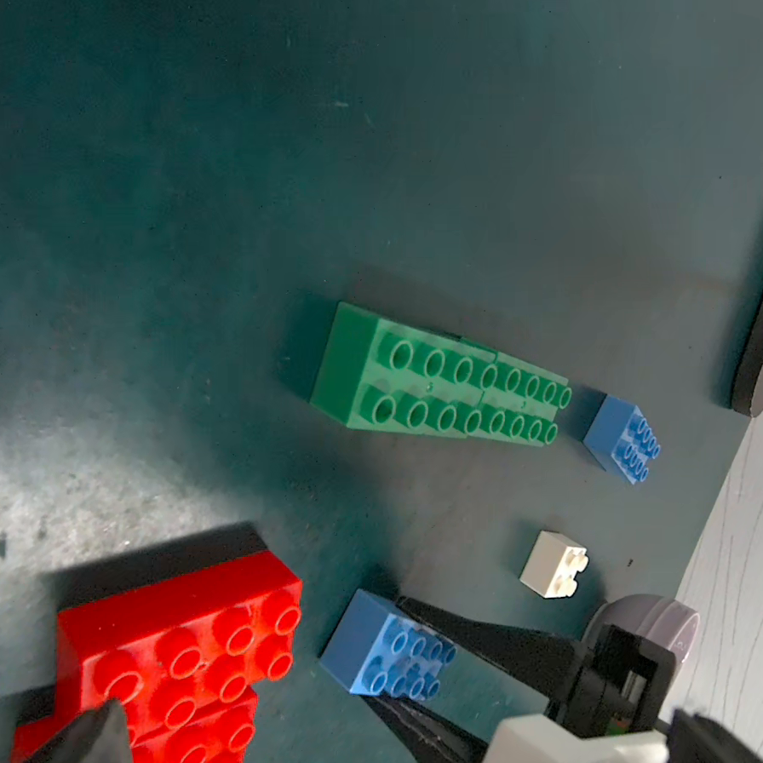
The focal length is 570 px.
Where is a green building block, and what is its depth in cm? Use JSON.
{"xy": [403, 379], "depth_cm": 17.3}
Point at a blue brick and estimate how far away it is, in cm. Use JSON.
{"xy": [386, 656], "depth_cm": 22.8}
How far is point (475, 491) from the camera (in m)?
0.266
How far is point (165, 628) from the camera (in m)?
0.146
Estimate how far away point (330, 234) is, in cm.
15.9
